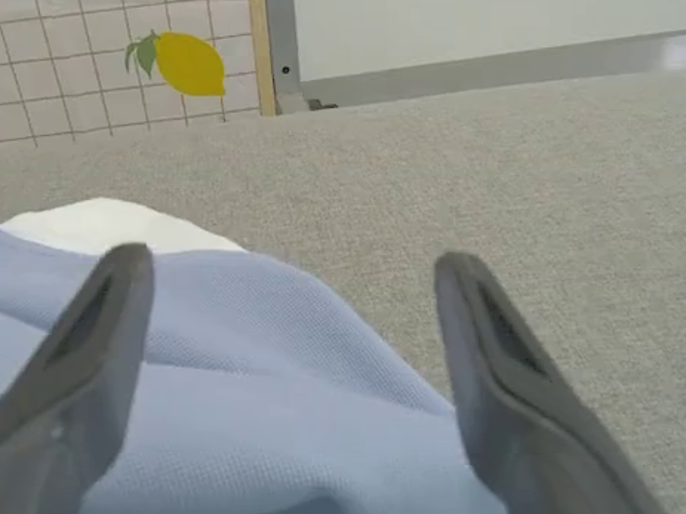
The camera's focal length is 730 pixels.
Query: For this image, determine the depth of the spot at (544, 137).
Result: 38.2 cm
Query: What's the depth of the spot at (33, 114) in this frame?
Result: 88.3 cm
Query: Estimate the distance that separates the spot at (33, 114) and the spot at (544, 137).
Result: 71.2 cm
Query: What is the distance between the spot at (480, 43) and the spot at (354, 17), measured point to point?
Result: 20.9 cm
